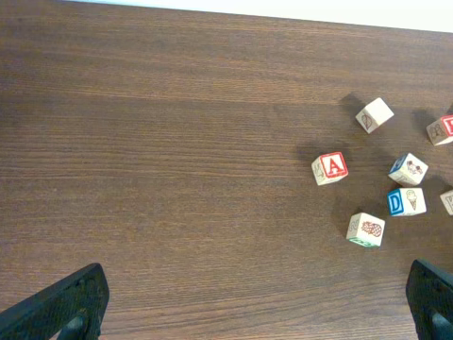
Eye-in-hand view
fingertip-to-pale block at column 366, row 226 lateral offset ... right: 12.4 cm
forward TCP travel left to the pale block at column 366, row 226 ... 21.9 cm
